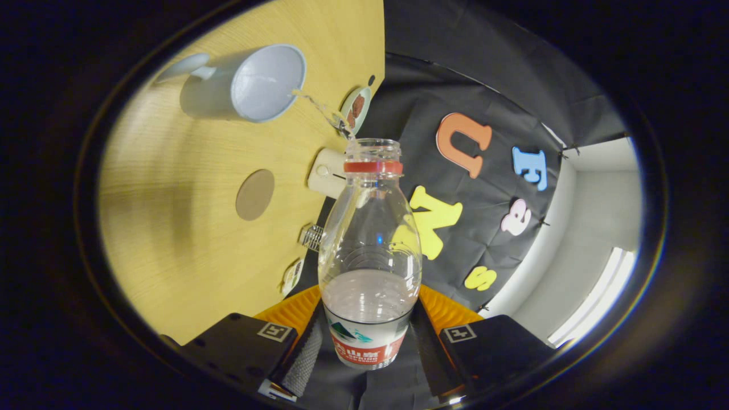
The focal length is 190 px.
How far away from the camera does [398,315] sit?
92mm

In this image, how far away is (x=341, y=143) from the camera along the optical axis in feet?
2.00

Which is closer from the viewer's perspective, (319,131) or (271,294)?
(319,131)

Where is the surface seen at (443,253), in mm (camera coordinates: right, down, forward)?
(400, 259, 937)

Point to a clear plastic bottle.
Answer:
(370, 250)

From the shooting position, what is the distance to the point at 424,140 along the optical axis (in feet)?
2.51

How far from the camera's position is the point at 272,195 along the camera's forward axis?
1.116 feet

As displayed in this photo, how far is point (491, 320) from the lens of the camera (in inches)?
2.58

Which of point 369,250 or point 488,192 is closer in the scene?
point 369,250

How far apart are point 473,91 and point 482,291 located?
1.46m

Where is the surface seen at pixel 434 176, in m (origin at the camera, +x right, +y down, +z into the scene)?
(0.299, -0.190, 0.815)

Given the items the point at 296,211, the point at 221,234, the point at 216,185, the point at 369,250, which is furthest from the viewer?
the point at 296,211

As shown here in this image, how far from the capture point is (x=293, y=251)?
23.70 inches

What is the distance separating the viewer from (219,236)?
8.52 inches

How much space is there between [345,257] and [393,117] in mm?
828

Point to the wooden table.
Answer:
(171, 216)

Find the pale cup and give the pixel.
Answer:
(259,82)

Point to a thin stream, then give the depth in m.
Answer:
(319,108), 0.342 m

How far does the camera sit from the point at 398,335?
100 millimetres

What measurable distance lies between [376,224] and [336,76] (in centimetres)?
43.5

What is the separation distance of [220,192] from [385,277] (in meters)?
0.25
